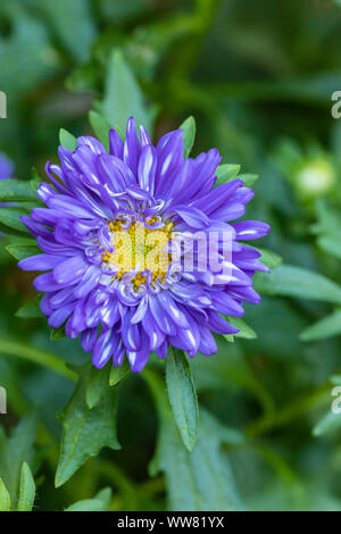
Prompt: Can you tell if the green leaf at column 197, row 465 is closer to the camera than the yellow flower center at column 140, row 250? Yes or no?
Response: No

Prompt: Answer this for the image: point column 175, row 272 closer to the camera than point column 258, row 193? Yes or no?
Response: Yes

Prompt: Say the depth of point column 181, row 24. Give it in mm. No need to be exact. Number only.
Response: 360

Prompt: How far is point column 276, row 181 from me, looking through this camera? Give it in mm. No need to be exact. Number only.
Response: 383

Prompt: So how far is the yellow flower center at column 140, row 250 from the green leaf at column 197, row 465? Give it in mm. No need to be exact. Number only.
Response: 78

